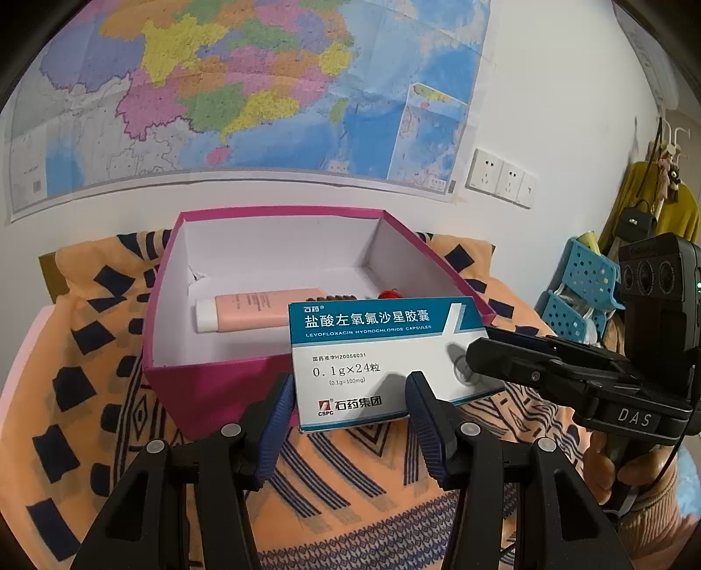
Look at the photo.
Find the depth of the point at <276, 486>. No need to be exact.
17 centimetres
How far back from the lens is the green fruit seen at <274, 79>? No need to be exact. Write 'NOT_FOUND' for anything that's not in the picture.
NOT_FOUND
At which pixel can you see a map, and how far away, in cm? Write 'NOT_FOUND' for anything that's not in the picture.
<246, 88>, 26 centimetres
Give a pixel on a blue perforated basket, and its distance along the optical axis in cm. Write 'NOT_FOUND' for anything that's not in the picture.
<578, 290>, 70 centimetres
